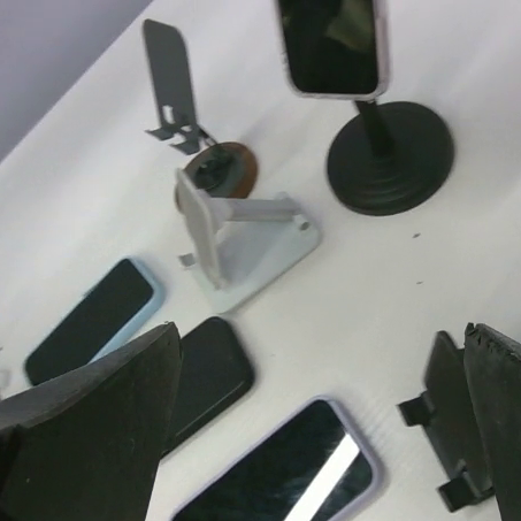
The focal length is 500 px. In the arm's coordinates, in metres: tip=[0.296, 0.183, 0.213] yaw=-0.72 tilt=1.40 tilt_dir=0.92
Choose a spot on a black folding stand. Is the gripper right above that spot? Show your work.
Black folding stand: at (450, 397)
Where the gripper would land: (434, 445)
Error right in the image: about 0.019 m
Error up in the image: about 0.014 m
Image right, in the arm's axes = (cos(yaw), sin(yaw)) = (cos(-0.72), sin(-0.72)) = (0.752, -0.659)
Image up, in the arm's axes = (-sin(yaw), cos(yaw)) = (0.659, 0.752)
Move = error right * image right + error up * image up = 0.019 * (0.752, -0.659) + 0.014 * (0.659, 0.752) = (0.024, -0.002) m
Target = tip + move = (0.296, 0.183) + (0.024, -0.002) = (0.320, 0.181) m
Length of the move = sqrt(0.024^2 + (-0.002)^2) = 0.024 m
Lined up (within 0.02 m)? 0.024 >= 0.02, so no
